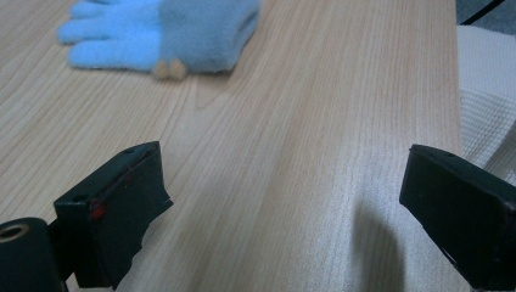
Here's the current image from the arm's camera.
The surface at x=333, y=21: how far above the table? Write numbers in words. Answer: Zero centimetres.
